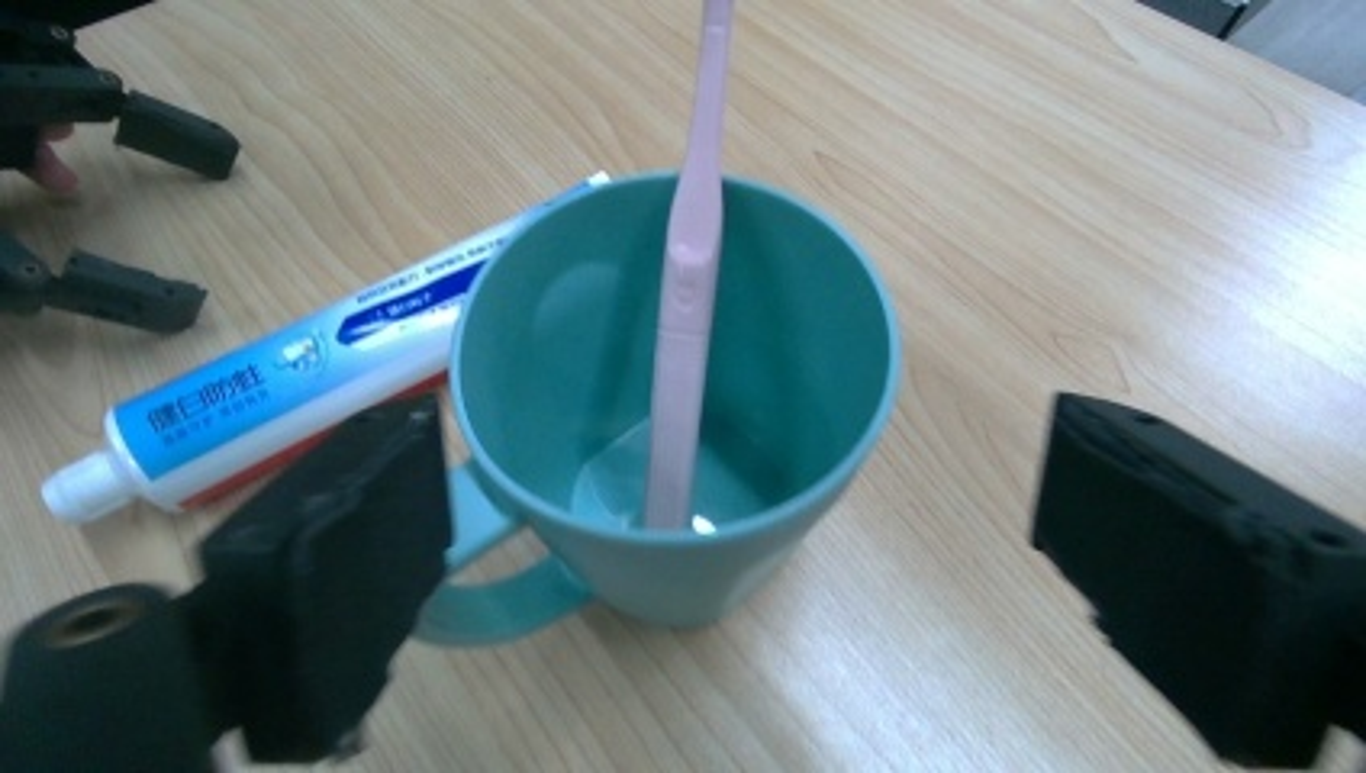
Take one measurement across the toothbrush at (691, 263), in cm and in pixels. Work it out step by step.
Actual size ≈ 1.2 cm
Edges: (664, 261), (715, 266)
Size in the image = sqrt((715 - 664)^2 + (266 - 261)^2) = 51 px
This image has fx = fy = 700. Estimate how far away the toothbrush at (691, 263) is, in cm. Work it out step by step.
Depth = focal length * actual size / size in the image = 700 * 1.2 / 51 = 16.5 cm
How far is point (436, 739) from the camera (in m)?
0.191
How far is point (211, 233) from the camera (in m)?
0.292
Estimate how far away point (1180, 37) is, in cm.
34.4
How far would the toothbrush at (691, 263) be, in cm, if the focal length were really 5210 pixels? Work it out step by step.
Depth = focal length * actual size / size in the image = 5210 * 1.2 / 51 = 122.6 cm
